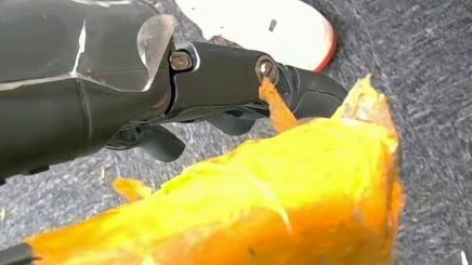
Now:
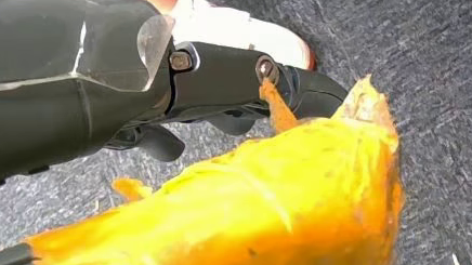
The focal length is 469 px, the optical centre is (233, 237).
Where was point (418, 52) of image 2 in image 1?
[445, 41]
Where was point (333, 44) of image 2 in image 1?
[358, 26]
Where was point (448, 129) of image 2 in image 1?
[469, 123]
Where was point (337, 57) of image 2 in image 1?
[360, 40]
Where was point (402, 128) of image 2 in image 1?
[421, 119]
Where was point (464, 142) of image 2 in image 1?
out of view
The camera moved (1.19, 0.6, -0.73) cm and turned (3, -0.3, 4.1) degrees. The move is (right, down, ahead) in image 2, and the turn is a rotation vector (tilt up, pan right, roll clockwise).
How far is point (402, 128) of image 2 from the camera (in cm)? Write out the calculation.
In image 1: (421, 119)
Lens distortion: small
Corrected for the turn = (421, 119) rotated by (-3, 0.3, -4.1) degrees = (414, 132)
Parallax in x = 414 - 402 = 12 px
Pixels from centre = 414 - 233 = 181 px
Depth = (focal length · move right - pixels from centre · move ahead) / parallax = (469 · 1.19 - 181 · (-0.73)) / 12 = (558.11 - (-132.13)) / 12 = 690.24 / 12 = 57.5 cm
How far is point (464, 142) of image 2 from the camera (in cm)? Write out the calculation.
In image 1: out of view, so can't triangulate
Estimated depth ≈ 53.4 cm
